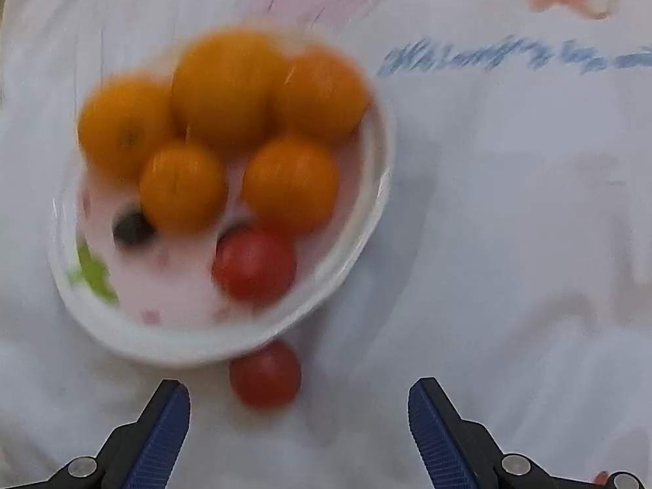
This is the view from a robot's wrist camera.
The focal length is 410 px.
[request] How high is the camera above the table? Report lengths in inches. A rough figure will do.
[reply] 7
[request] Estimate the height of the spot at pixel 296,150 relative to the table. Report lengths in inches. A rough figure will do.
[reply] 1
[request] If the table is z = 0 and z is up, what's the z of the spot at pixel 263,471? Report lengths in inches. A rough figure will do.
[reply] 0
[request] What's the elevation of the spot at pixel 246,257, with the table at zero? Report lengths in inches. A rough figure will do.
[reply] 1
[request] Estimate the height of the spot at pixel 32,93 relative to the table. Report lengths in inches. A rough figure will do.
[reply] 1
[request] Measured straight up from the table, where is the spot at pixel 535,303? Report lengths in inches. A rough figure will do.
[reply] 0
